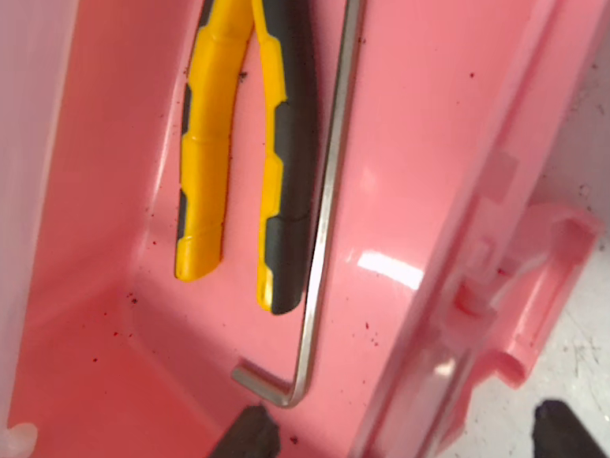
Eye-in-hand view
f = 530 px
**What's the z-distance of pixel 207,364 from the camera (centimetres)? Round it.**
23

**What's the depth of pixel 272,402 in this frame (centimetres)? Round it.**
21

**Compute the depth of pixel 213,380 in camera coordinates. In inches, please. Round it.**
9

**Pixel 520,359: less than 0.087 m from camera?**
No

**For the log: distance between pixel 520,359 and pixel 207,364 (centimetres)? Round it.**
13

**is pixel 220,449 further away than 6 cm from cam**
Yes

